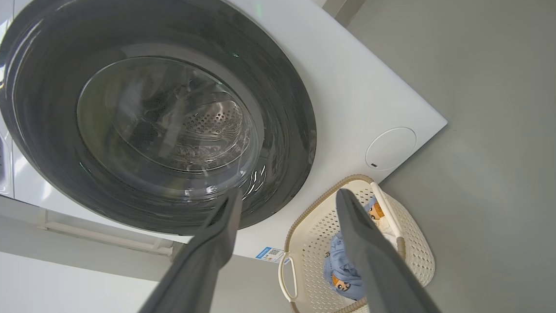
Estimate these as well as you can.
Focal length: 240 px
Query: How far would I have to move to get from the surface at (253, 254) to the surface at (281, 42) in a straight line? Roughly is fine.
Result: about 21 inches
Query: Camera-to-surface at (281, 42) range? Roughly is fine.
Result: about 13 inches
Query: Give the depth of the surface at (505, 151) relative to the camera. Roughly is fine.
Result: about 15 inches
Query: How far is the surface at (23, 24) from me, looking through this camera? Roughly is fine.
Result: about 11 inches
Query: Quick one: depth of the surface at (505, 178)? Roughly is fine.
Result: about 14 inches
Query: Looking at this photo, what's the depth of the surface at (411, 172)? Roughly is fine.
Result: about 20 inches
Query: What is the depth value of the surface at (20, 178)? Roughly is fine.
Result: about 17 inches
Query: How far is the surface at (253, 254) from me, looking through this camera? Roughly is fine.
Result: about 26 inches
